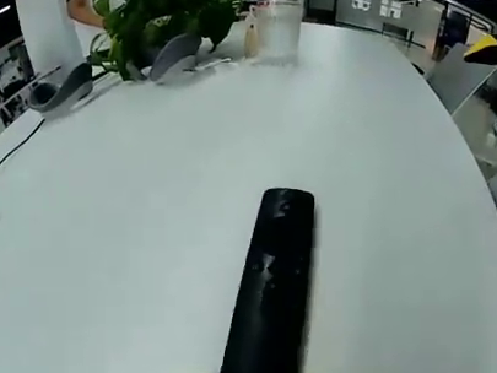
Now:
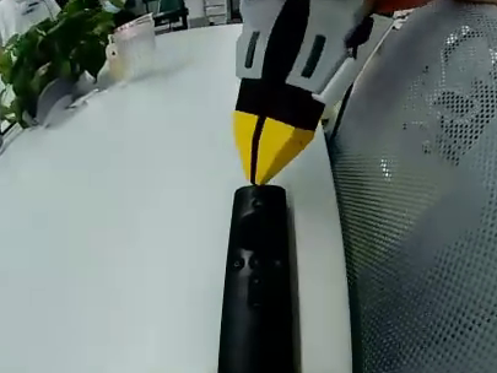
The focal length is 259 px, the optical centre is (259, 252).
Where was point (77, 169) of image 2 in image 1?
[249, 145]
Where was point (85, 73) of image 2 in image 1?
[206, 39]
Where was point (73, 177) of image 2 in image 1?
[245, 153]
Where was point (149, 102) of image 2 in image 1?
[307, 92]
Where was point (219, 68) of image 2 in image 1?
[361, 75]
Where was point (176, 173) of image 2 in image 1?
[394, 193]
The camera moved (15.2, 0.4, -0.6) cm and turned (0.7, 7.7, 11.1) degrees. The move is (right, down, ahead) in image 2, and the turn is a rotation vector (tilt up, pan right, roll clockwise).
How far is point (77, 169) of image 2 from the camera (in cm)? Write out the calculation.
Same point in image 1: (249, 145)
Lens distortion: too large to triangulate
Estimated depth ≈ 23.7 cm
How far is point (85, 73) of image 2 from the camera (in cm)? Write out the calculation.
Same point in image 1: (206, 39)
Lens distortion: too large to triangulate
Estimated depth ≈ 38.4 cm
